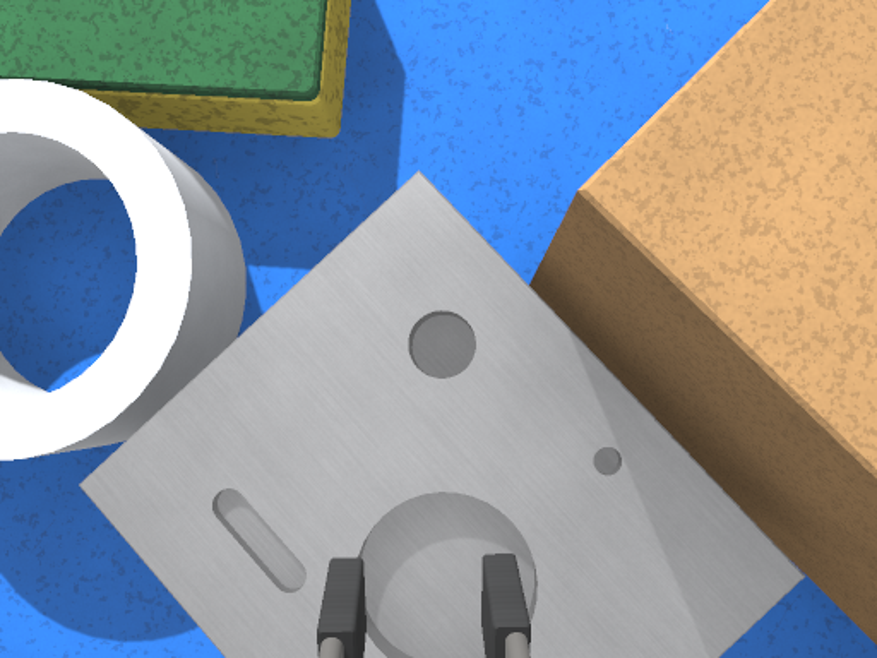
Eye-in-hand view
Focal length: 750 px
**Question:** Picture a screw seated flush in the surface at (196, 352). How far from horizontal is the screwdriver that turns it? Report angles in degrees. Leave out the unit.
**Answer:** 0

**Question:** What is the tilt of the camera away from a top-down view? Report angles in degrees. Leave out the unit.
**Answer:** 5

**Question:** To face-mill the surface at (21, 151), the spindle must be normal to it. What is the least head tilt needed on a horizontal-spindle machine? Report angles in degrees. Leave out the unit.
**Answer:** 0

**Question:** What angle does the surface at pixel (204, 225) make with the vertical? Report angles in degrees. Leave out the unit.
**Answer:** 0

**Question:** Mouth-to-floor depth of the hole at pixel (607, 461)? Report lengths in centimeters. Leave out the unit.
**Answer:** 0.5

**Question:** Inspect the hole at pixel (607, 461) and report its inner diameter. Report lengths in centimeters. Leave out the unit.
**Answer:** 0.7

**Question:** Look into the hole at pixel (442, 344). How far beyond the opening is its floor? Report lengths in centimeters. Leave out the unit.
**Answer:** 1.2

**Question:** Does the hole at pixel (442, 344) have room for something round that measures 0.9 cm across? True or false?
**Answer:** true

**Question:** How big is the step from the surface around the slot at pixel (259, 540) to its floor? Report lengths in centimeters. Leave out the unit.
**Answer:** 0.4

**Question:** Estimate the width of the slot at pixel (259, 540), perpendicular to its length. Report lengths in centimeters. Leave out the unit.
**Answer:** 0.8

